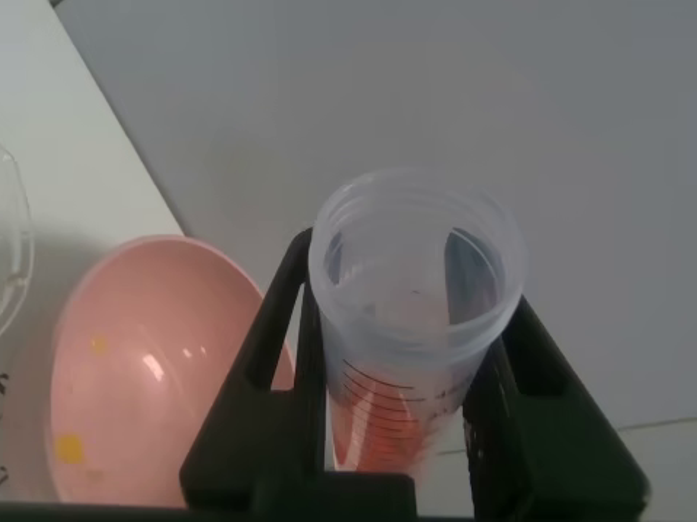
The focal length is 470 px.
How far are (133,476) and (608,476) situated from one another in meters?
0.226

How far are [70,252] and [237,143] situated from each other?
0.381 feet

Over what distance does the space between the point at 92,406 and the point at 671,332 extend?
0.330 meters

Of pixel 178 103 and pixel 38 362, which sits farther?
pixel 178 103

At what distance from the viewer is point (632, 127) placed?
248 mm

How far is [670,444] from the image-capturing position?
32.3 centimetres

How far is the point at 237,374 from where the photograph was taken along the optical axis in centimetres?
7.9

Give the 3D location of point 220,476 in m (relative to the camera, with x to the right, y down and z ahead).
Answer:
(-0.017, 0.029, 0.064)

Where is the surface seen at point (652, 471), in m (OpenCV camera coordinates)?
(0.219, 0.152, 0.336)

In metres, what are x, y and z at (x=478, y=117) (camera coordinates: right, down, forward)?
(0.072, -0.080, 0.263)

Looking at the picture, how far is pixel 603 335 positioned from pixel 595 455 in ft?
0.878

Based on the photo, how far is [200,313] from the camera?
0.270 metres

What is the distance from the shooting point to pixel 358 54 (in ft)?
0.861

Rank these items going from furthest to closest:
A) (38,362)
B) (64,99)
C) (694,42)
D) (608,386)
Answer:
(608,386) → (64,99) → (694,42) → (38,362)

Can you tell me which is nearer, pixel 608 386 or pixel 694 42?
pixel 694 42

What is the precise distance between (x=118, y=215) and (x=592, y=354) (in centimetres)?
31.6

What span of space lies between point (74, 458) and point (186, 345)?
3.14 inches

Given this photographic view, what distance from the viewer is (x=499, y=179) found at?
0.901 feet

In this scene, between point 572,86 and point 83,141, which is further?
point 83,141

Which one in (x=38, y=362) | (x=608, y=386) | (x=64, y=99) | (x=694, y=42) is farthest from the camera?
(x=608, y=386)

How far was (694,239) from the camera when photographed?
26.4 centimetres

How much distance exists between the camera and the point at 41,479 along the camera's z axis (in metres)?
0.152

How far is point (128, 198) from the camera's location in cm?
30.3
